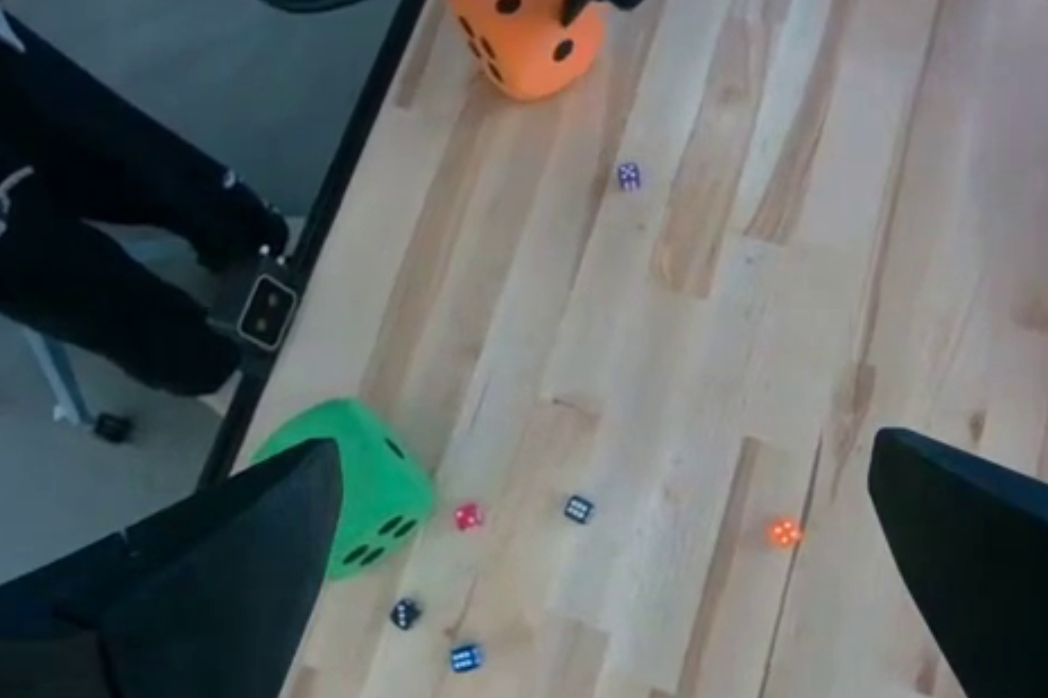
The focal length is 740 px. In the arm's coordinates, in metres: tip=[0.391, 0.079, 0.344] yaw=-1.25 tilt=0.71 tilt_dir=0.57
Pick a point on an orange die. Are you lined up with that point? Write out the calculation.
Orange die: at (536, 53)
Where the gripper would land if lowered straight down: (690, 567)
Error right in the image ≈ -0.080 m
Error up in the image ≈ 0.320 m
Image right, in the arm's axes = (cos(yaw), sin(yaw)) = (cos(-1.25), sin(-1.25)) = (0.315, -0.949)
Image up, in the arm's axes = (-sin(yaw), cos(yaw)) = (0.949, 0.315)
Move = error right · image right + error up · image up = -0.080 · (0.315, -0.949) + 0.320 · (0.949, 0.315) = (0.278, 0.177) m
New position = tip + move = (0.391, 0.079) + (0.278, 0.177) = (0.669, 0.256) m
Distance to move = √(0.278² + 0.177²) = 0.330 m
Lined up (within 0.02 m)? 0.330 ≥ 0.02, so no
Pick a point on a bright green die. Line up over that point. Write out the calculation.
Bright green die: at (389, 500)
Where the gripper would land if lowered straight down: (690, 567)
Error right in the image ≈ -0.165 m
Error up in the image ≈ 0.035 m
Image right, in the arm's axes = (cos(yaw), sin(yaw)) = (cos(-1.25), sin(-1.25)) = (0.315, -0.949)
Image up, in the arm's axes = (-sin(yaw), cos(yaw)) = (0.949, 0.315)
Move = error right · image right + error up · image up = -0.165 · (0.315, -0.949) + 0.035 · (0.949, 0.315) = (-0.019, 0.168) m
New position = tip + move = (0.391, 0.079) + (-0.019, 0.168) = (0.372, 0.247) m
Distance to move = √((-0.019)² + 0.168²) = 0.169 m
Already lined up (within 0.02 m)? 0.169 ≥ 0.02, so no
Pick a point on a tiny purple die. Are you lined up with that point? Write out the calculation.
Tiny purple die: at (631, 177)
Where the gripper would land if lowered straight down: (690, 567)
Error right in the image ≈ -0.026 m
Error up in the image ≈ 0.256 m
Image right, in the arm's axes = (cos(yaw), sin(yaw)) = (cos(-1.25), sin(-1.25)) = (0.315, -0.949)
Image up, in the arm's axes = (-sin(yaw), cos(yaw)) = (0.949, 0.315)
Move = error right · image right + error up · image up = -0.026 · (0.315, -0.949) + 0.256 · (0.949, 0.315) = (0.235, 0.105) m
New position = tip + move = (0.391, 0.079) + (0.235, 0.105) = (0.626, 0.184) m
Distance to move = √(0.235² + 0.105²) = 0.257 m
Lined up (within 0.02 m)? 0.257 ≥ 0.02, so no
